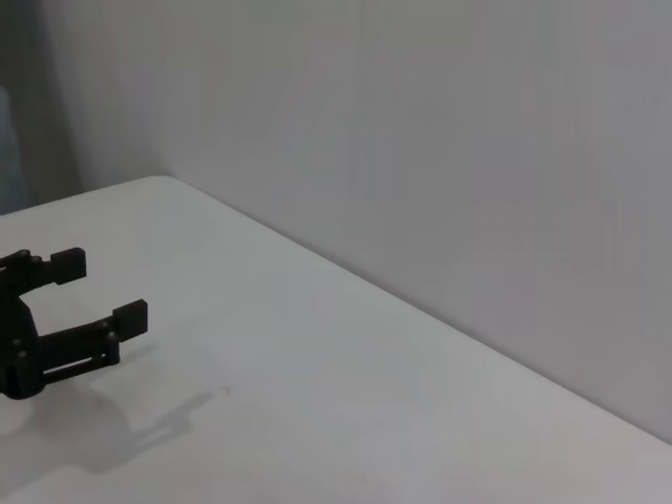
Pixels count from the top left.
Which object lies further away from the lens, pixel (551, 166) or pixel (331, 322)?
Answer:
pixel (331, 322)
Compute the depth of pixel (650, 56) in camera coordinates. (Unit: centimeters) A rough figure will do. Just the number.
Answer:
30
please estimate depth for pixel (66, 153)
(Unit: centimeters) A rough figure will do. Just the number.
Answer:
87
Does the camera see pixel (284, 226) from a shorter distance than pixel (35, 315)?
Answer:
No.
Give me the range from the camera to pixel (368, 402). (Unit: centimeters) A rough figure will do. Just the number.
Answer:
40
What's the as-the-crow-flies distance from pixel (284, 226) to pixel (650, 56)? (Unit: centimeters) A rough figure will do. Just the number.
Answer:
35
